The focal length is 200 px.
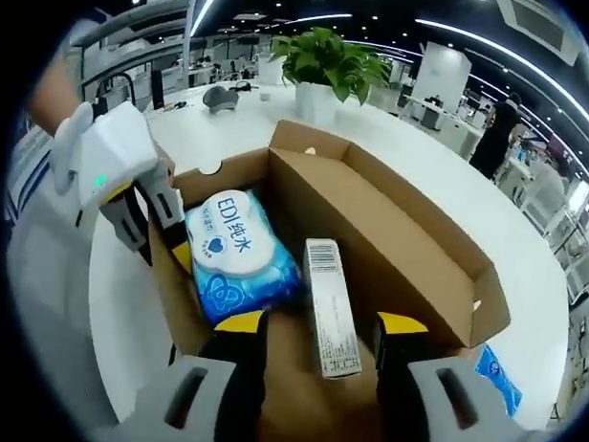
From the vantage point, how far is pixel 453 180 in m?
0.443

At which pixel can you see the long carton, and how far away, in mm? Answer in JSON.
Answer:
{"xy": [330, 306], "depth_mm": 135}

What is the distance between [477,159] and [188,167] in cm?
275.4

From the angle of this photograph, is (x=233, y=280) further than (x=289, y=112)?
No

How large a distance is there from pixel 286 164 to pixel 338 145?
0.133 metres

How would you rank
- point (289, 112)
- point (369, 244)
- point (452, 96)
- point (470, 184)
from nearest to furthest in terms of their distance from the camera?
point (369, 244) < point (470, 184) < point (289, 112) < point (452, 96)

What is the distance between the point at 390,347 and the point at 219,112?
2.533 ft

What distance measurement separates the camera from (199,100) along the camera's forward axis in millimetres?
770

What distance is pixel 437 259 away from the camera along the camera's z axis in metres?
0.178

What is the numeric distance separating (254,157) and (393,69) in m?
6.273

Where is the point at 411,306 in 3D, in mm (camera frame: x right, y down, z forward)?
(87, 65, 123)

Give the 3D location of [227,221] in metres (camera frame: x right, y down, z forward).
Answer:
(-0.065, 0.000, 0.188)

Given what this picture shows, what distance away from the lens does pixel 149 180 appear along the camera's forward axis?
0.144 meters

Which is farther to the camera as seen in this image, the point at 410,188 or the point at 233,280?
the point at 410,188

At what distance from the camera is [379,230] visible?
0.169 metres

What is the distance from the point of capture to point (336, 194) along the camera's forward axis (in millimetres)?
194

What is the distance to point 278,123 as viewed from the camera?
0.225 metres

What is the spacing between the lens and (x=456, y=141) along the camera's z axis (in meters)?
1.980
